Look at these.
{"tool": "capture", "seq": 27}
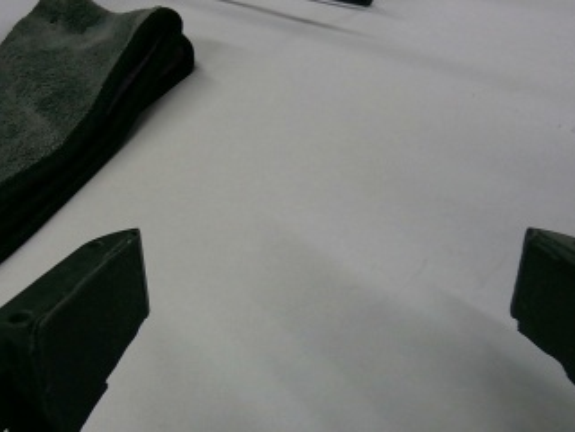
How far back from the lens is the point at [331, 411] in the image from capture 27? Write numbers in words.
Twelve centimetres.
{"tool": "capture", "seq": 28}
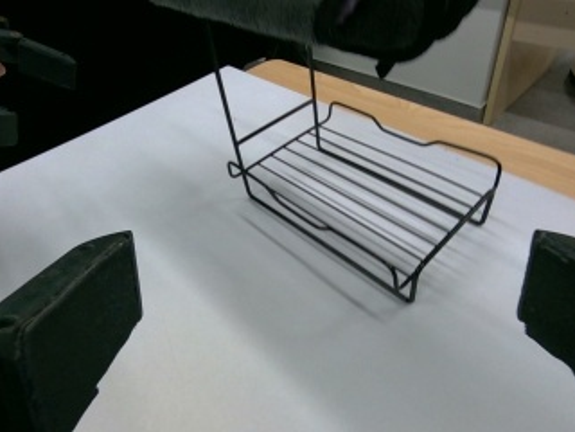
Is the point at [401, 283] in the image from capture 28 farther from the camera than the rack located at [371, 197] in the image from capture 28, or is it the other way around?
The rack located at [371, 197] in the image from capture 28.
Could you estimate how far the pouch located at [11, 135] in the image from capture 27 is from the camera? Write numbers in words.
Twenty-two centimetres.
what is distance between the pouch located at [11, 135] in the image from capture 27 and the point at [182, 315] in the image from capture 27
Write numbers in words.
Sixteen centimetres.
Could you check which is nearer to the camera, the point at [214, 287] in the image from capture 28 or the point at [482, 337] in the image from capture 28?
The point at [482, 337] in the image from capture 28.
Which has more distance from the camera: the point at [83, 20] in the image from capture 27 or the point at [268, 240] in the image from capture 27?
The point at [83, 20] in the image from capture 27.
